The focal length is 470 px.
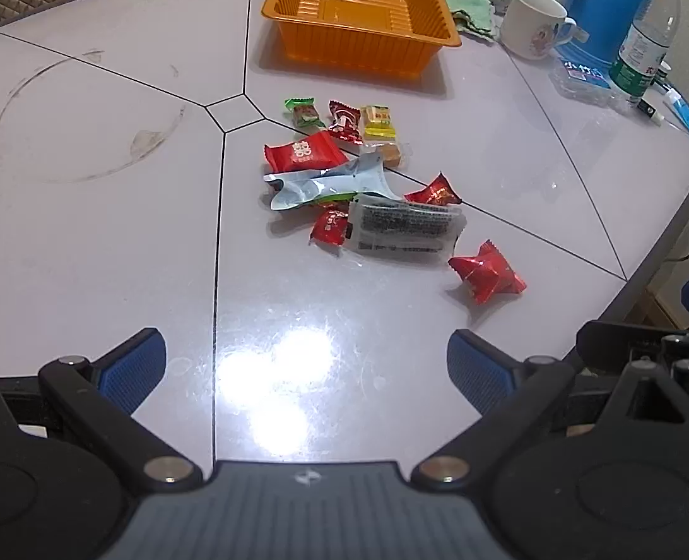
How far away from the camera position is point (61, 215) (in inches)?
13.26

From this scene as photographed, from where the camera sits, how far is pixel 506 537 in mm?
51

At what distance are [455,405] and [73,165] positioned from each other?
0.376 meters

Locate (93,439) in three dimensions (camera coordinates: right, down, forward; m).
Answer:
(-0.041, 0.028, 0.068)

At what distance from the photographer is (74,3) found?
50.2 centimetres

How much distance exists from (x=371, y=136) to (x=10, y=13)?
109.0 centimetres

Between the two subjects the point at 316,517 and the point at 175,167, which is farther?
the point at 175,167

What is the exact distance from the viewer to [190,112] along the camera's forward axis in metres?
0.421

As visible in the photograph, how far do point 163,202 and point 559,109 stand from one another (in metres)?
0.490

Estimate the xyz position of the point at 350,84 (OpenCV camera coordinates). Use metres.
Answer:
(0.009, -0.211, 0.481)

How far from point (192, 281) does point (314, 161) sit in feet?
0.458

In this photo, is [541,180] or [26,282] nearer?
[26,282]

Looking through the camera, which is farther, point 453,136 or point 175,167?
point 453,136

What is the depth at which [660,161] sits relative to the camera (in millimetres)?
531

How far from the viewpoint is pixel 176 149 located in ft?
1.290

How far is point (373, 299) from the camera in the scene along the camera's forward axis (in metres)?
0.353

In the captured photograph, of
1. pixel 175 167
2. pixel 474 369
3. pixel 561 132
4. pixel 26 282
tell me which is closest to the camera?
pixel 474 369

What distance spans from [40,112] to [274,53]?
0.893 ft

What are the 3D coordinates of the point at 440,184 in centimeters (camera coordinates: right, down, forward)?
(8.4, -8.2, 40.0)

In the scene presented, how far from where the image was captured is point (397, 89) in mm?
491

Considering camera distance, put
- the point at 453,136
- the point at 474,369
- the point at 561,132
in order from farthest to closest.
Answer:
the point at 561,132 → the point at 453,136 → the point at 474,369

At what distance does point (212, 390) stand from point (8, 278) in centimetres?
18.7

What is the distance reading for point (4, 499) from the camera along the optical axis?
0.047 meters
